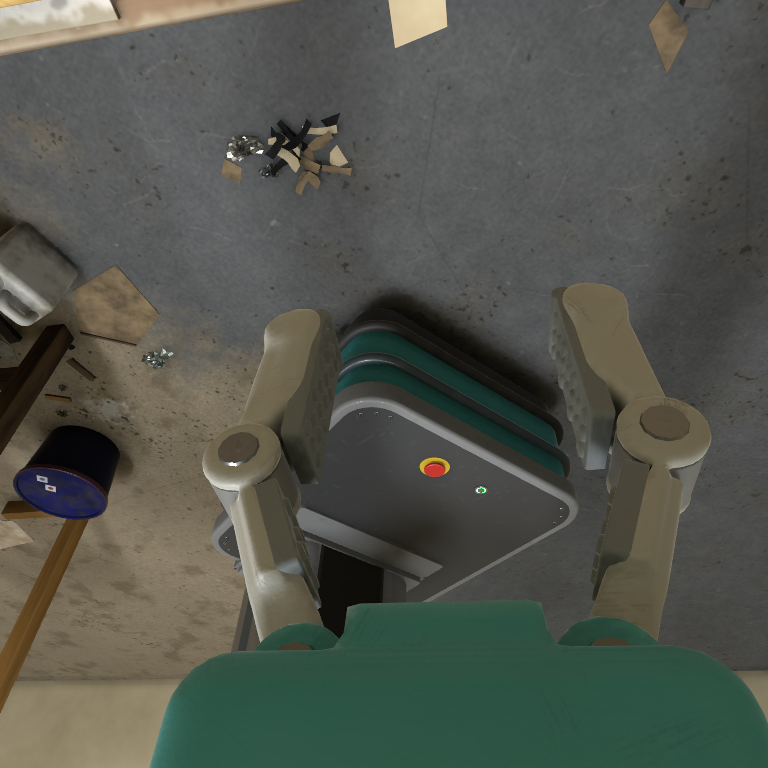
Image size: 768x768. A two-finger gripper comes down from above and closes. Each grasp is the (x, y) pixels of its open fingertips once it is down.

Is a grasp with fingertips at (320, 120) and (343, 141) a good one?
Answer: Yes

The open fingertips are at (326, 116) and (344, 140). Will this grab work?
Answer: Yes

